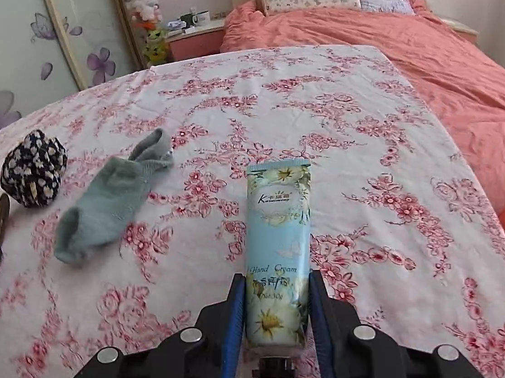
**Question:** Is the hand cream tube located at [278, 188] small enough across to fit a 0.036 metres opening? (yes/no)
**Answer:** Yes.

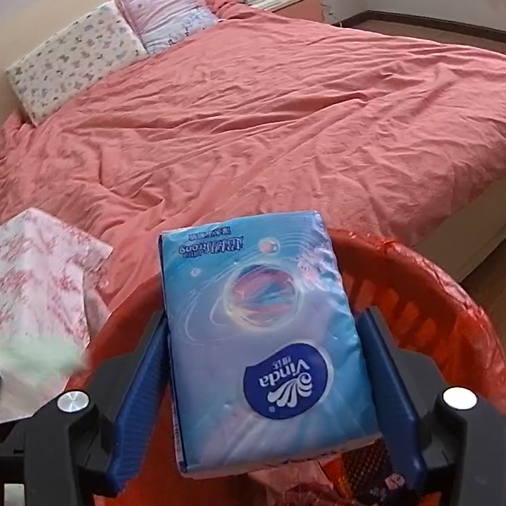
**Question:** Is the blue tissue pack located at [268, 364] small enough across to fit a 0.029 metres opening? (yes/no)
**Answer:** No.

